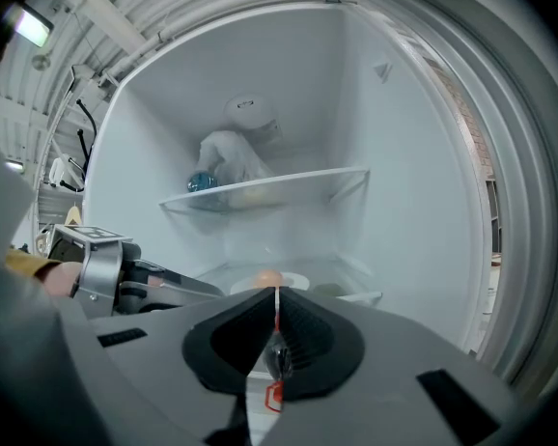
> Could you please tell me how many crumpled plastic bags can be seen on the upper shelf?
Just one.
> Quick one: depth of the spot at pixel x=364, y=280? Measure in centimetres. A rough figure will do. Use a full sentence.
Relative to the camera, the spot at pixel x=364, y=280 sits at a depth of 26 cm.
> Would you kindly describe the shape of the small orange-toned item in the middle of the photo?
It looks rounded, somewhat like an egg.
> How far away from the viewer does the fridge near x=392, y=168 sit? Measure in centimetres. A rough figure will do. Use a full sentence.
From where the picture was taken, the fridge near x=392, y=168 is about 15 cm away.
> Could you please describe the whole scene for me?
The camera looks into an open, mostly empty white refrigerator, with a clear plastic bag and a blue item on the upper shelf and a rounded orange-toned item lower down. A grey and black gripper fills the foreground, and another gripper-like device reaches in from the left. Part of a room with a white ceiling and overhead lights is visible outside the fridge.
